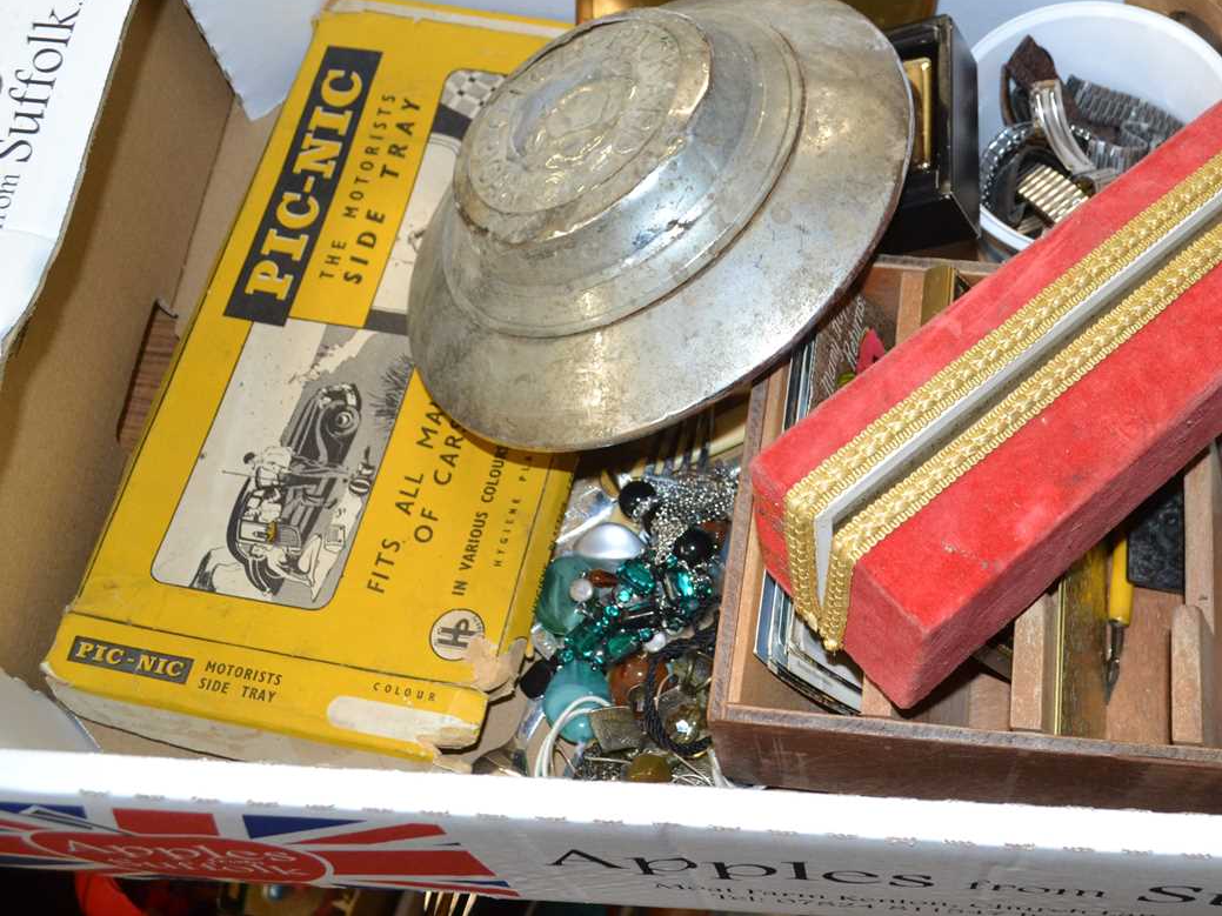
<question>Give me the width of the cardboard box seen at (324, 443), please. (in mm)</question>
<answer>approx. 134 mm</answer>
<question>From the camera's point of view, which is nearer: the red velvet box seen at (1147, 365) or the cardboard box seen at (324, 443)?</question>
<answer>the red velvet box</answer>
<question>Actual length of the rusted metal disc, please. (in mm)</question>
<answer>approx. 165 mm</answer>
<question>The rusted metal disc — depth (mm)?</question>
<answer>approx. 567 mm</answer>
